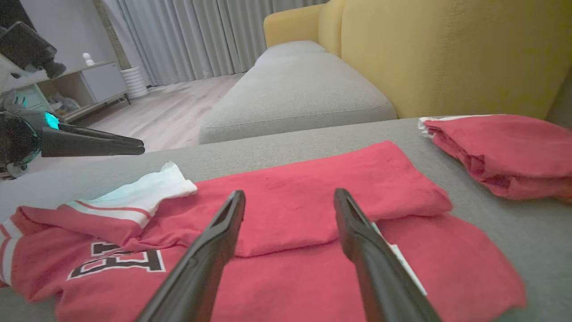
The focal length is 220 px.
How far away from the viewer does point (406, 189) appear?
0.548ft

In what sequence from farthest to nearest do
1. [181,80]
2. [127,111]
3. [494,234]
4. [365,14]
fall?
[181,80] > [127,111] > [365,14] > [494,234]

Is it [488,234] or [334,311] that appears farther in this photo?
[488,234]

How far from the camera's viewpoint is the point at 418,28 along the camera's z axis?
0.468m

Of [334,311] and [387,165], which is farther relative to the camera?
[387,165]

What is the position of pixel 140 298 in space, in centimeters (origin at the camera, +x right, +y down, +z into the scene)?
(-8.7, 7.2, 12.9)

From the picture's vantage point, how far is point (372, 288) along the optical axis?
0.208ft

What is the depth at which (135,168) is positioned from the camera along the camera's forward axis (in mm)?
340

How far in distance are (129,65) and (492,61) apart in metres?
3.602

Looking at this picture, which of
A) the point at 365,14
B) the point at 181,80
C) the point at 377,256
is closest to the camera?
the point at 377,256

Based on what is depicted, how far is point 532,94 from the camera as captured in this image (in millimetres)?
435

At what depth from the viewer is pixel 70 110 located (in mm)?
2019

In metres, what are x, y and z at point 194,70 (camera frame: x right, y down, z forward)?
(-1.412, -1.654, 3.335)

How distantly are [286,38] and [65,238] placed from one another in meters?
2.795

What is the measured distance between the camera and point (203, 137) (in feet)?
1.958

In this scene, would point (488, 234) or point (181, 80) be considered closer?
point (488, 234)

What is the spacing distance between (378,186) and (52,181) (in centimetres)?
50.2

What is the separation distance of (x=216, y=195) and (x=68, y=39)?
3278mm

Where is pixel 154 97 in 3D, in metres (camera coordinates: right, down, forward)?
(-1.641, -1.014, 2.711)

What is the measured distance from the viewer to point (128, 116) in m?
2.130

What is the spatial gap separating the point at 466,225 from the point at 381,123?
0.258m

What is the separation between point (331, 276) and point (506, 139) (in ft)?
0.725

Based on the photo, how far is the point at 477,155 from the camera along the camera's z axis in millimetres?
189
